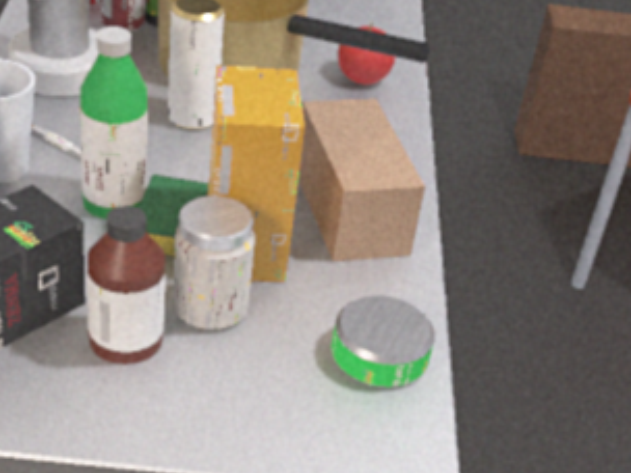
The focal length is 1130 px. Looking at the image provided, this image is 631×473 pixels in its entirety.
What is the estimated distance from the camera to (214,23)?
1.149 meters

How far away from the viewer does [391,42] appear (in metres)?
1.180

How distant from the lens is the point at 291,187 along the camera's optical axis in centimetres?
96.7

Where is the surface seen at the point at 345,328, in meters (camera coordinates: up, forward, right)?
(-0.077, 0.937, 0.025)

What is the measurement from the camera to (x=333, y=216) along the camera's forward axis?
1.053 m

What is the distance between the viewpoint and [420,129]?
4.176 ft

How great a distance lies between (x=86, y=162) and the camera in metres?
1.050

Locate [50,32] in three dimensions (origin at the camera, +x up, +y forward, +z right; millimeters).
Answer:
(218, 1217, -283)

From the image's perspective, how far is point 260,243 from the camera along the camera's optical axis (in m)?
1.001

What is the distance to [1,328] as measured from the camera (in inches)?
35.82

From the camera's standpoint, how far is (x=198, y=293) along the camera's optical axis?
3.081 ft

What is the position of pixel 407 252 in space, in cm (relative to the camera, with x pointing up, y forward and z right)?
(-1.5, 107.9, 8.8)
